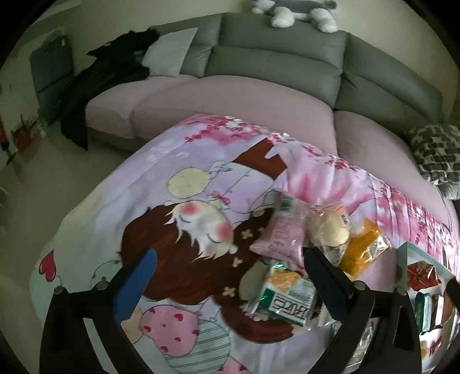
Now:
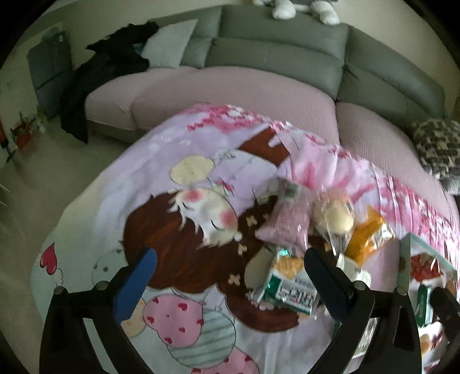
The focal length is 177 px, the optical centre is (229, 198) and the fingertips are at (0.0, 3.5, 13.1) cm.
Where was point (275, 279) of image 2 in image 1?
[269, 292]
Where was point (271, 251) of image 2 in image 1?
[266, 264]
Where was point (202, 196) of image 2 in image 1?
[199, 209]
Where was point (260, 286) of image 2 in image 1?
[254, 299]
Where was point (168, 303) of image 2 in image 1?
[164, 314]
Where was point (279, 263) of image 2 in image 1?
[273, 277]
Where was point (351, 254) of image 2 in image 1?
[346, 266]
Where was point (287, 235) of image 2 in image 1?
[282, 248]
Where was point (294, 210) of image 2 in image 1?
[289, 223]
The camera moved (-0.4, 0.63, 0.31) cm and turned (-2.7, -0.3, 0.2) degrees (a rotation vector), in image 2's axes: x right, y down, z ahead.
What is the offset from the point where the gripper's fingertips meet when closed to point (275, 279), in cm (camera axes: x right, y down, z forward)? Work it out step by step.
Same point in image 1: (269, 292)
Lens distortion: too large to triangulate
Depth by eye: about 15.3 cm
Right of the camera: about 4.4 cm
Down from the camera: about 7.8 cm
Offset = (right, down, depth) - fingertips = (4.4, 7.8, 15.3) - (0.0, 3.5, 13.1) = (4.4, 4.3, 2.2) cm
Is that point where the fingertips would close? no
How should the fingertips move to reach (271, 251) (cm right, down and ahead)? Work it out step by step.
Same point in image 1: (266, 264)
Lens distortion: small
With the camera's turn undone = (266, 264) rotated by (2.7, 0.3, -0.2) degrees = (267, 255)
Parallax in x = 267 - 271 = -4 px, too small to triangulate
Depth by eye: about 19.6 cm
Right of the camera: about 4.9 cm
Down from the camera: about 6.2 cm
Offset = (right, down, depth) - fingertips = (4.9, 6.2, 19.6) - (0.0, 3.5, 13.1) = (4.9, 2.7, 6.5) cm
Is that point where the fingertips would close? no
